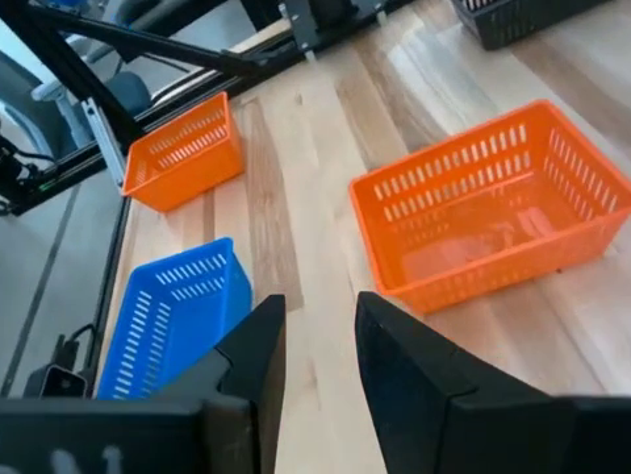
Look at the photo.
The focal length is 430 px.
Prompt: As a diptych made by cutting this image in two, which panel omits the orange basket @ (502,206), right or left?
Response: left

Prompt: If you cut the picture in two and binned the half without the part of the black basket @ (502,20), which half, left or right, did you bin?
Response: left

